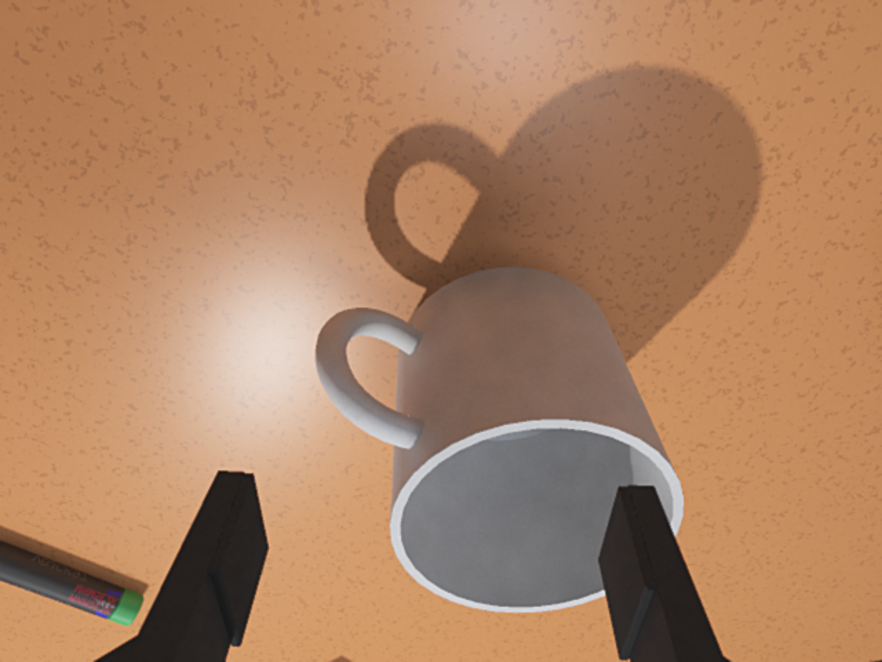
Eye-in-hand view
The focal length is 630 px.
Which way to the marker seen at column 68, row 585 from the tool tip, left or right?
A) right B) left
B
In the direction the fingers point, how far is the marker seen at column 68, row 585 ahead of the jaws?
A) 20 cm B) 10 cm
B
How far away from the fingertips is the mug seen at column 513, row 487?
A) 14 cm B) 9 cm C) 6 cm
A
